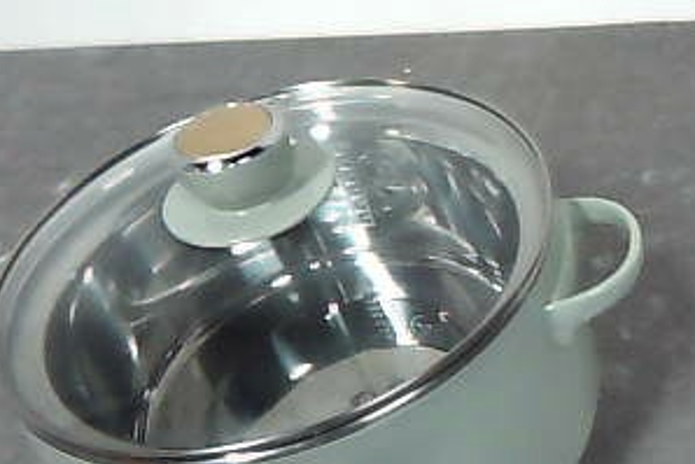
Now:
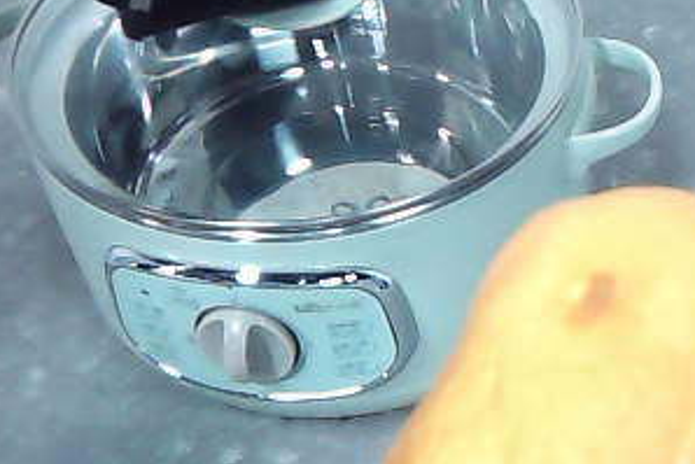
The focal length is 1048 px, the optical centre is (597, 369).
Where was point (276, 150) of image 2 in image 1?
[275, 359]
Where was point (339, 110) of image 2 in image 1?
[334, 308]
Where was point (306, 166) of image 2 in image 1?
[308, 369]
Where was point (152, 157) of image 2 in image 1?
[148, 393]
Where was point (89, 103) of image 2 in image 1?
[70, 355]
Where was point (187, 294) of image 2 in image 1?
out of view
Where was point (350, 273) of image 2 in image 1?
out of view
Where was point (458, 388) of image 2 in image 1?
moved
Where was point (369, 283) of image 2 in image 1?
out of view
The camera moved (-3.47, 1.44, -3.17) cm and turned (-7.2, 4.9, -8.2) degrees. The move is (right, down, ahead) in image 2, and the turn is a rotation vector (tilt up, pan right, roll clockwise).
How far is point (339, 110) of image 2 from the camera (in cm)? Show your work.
Same point in image 1: (334, 308)
Lens distortion: small
Without the rotation = (334, 308) rotated by (7.2, -4.9, 8.2) degrees = (253, 126)
Parallax in x = 253 - 339 = -86 px
Pixels from centre = 253 - 597 = -344 px
Depth = (focal length · move right - pixels from centre · move ahead) / parallax = (1048 · (-3.47) - (-344) · (-3.17)) / (-86) = (-3636.56 - 1090.48) / (-86) = -4727.04 / (-86) = 55.0 cm
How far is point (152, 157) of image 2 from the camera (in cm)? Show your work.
Same point in image 1: (148, 393)
Lens distortion: small
Without the rotation = (148, 393) rotated by (7.2, -4.9, 8.2) degrees = (44, 185)
Parallax in x = 44 - 152 = -108 px
Pixels from centre = 44 - 597 = -553 px
Depth = (focal length · move right - pixels from centre · move ahead) / parallax = (1048 · (-3.47) - (-553) · (-3.17)) / (-108) = (-3636.56 - 1753.01) / (-108) = -5389.57 / (-108) = 49.9 cm
